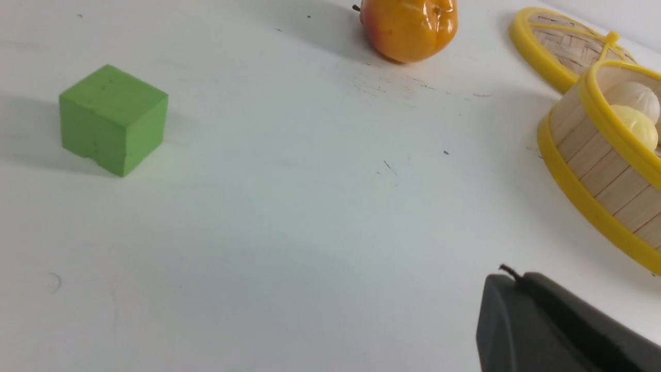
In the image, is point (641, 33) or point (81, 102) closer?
point (81, 102)

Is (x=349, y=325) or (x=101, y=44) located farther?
(x=101, y=44)

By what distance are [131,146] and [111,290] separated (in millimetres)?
68

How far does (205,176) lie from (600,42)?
1.713ft

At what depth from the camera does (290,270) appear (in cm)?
22.8

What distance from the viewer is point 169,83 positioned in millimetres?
286

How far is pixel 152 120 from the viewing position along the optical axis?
22.8 cm

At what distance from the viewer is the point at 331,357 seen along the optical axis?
205 mm

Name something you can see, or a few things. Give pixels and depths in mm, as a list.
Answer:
- green cube (114, 119): 209 mm

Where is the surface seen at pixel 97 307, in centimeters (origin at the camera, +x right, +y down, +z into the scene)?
(-9.2, 4.5, 18.4)

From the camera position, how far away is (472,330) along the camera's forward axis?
0.244m

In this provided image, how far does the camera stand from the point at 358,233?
260 mm

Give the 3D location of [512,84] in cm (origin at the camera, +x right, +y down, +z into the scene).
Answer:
(17.9, -10.7, 46.9)

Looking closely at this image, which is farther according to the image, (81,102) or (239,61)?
(239,61)

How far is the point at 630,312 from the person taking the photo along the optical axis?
303 mm

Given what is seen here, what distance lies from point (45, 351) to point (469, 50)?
1.483 ft

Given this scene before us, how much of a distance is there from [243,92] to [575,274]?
247mm

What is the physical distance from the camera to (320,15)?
0.419 meters
